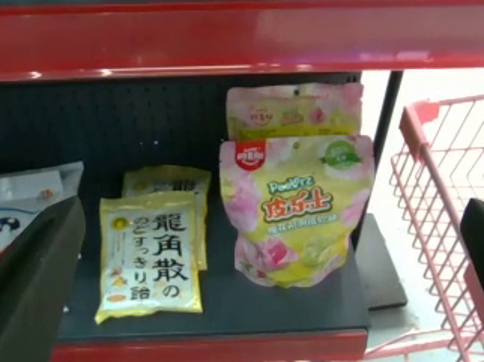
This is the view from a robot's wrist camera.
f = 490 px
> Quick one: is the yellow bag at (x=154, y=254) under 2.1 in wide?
No
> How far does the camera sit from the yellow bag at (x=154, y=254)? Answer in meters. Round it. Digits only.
0.64
